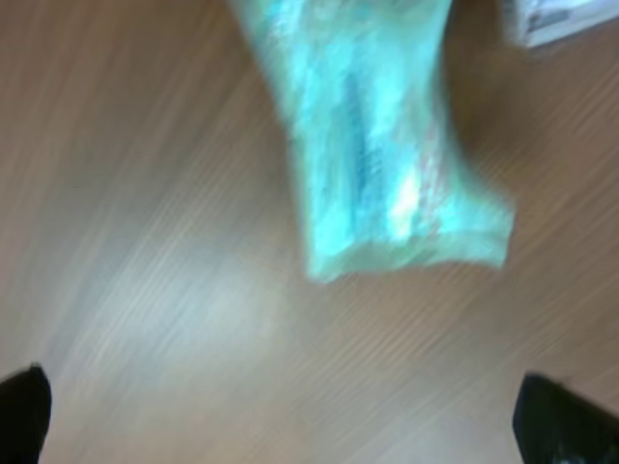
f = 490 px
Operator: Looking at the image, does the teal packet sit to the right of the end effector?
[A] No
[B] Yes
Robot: [B]
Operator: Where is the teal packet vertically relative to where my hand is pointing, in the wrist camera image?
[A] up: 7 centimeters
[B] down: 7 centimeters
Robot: [A]
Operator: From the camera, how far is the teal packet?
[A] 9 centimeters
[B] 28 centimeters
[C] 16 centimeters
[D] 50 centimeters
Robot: [C]
